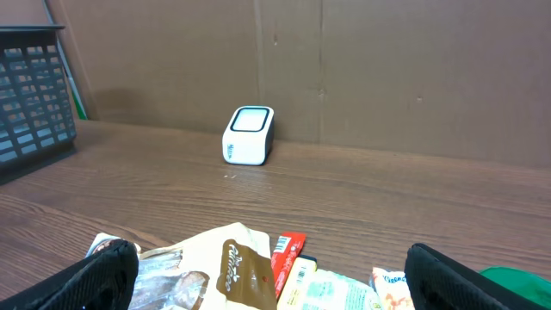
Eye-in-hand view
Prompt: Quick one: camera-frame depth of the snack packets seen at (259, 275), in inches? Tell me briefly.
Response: Looks like 11.2 inches.

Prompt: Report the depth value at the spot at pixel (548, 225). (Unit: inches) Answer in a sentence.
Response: The depth is 14.3 inches.

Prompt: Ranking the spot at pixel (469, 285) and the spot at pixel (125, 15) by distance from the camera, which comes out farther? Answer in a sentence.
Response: The spot at pixel (125, 15) lies farther out.

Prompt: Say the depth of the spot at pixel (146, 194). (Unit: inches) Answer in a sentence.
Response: It's roughly 19.1 inches from the lens.

